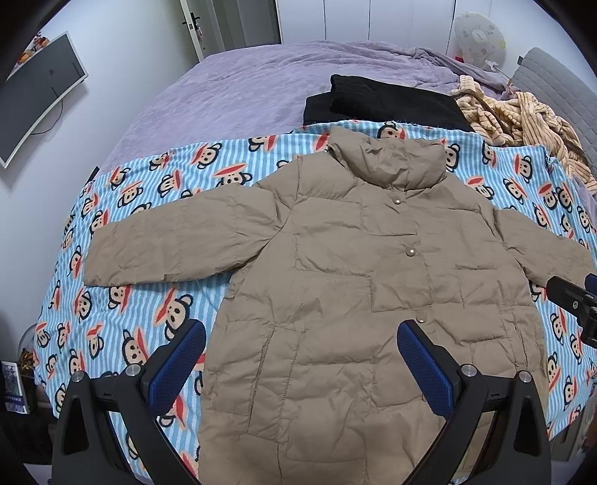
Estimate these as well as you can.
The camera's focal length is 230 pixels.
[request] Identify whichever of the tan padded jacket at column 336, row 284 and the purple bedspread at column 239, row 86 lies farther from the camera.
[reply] I think the purple bedspread.
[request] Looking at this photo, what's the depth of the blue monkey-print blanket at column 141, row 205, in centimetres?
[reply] Roughly 42.3 cm.
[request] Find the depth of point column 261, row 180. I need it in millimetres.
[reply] Around 399 mm.
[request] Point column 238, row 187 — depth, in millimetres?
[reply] The depth is 379 mm.
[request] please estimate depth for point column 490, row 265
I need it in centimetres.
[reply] About 29.7 cm from the camera.
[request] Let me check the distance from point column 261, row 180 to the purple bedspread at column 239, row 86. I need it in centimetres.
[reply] My estimate is 58.2 cm.
